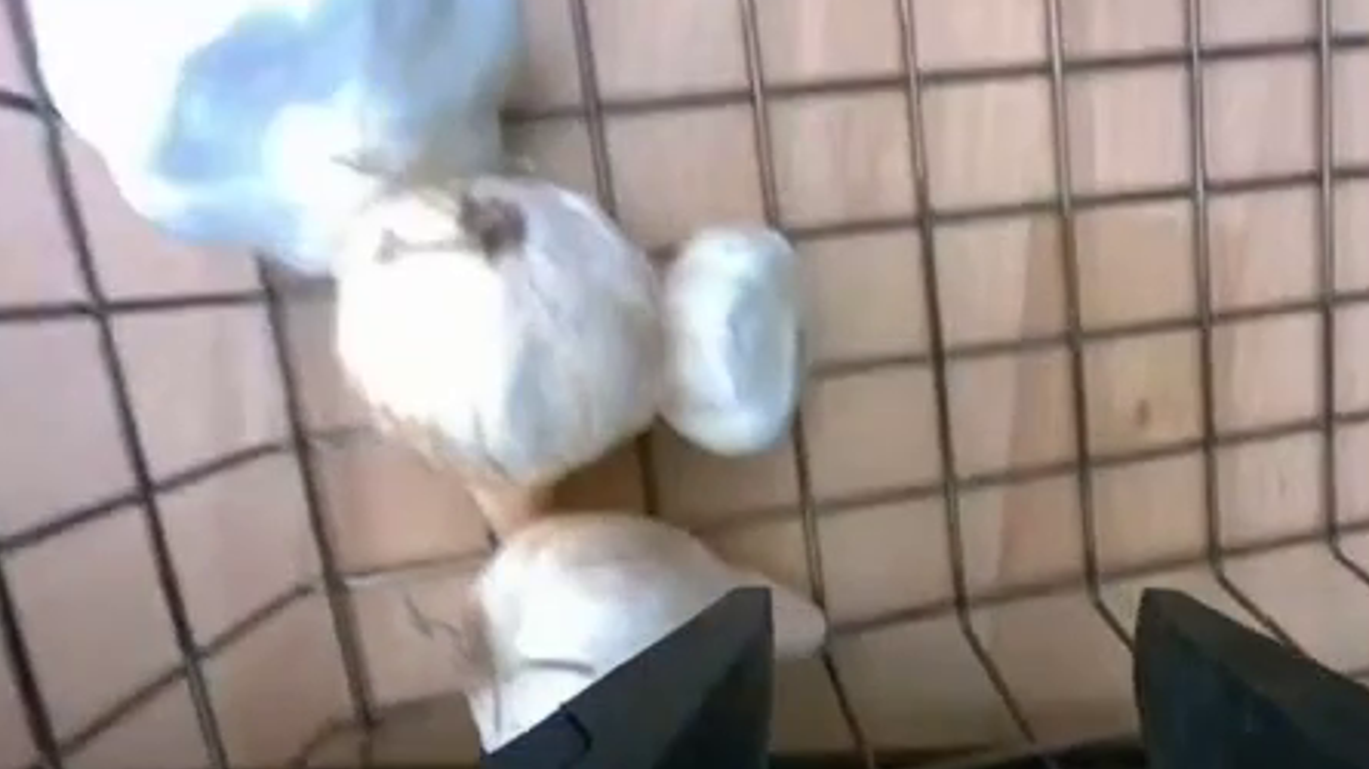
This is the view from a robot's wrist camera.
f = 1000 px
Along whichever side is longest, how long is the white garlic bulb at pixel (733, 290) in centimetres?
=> 4 centimetres
